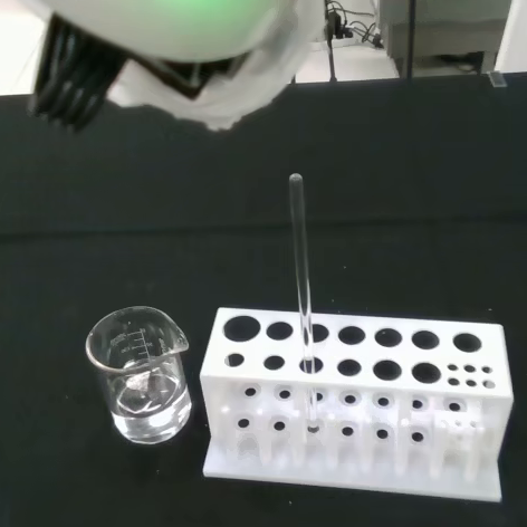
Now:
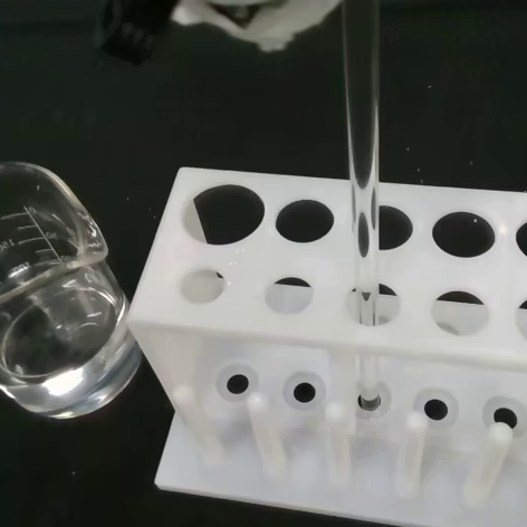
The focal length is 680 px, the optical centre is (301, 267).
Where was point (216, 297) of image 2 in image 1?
[240, 364]
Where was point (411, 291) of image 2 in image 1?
[328, 359]
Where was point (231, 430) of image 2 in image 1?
[242, 445]
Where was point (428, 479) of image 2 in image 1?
[343, 463]
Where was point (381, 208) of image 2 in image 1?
[313, 324]
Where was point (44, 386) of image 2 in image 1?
[147, 420]
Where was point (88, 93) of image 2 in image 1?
[148, 271]
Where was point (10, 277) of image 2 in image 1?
[125, 367]
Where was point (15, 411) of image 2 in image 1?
[122, 442]
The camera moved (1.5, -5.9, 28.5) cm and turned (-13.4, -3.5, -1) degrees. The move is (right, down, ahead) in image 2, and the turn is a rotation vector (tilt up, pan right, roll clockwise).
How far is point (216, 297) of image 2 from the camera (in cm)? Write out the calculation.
Match in image 1: (240, 364)
Lens distortion: small
Corrected for the turn = (240, 364) rotated by (13.4, 3.5, 1) degrees = (282, 203)
Disparity in y = 203 - 297 = -94 px
Pixels from centre = 203 - 267 = -64 px
Depth = (focal length × move down - pixels from centre × move ahead) / disparity = (680 × (-5.9) - (-64) × 28.5) / (-94) = (-4012 - (-1824)) / (-94) = -2188 / (-94) = 23.3 cm
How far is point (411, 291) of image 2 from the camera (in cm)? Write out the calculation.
Match in image 1: (328, 359)
Lens distortion: small
Corrected for the turn = (328, 359) rotated by (13.4, 3.5, 1) degrees = (370, 200)
Disparity in y = 200 - 291 = -91 px
Pixels from centre = 200 - 267 = -67 px
Depth = (focal length × move down - pixels from centre × move ahead) / disparity = (680 × (-5.9) - (-67) × 28.5) / (-91) = (-4012 - (-1909.5)) / (-91) = -2102.5 / (-91) = 23.1 cm
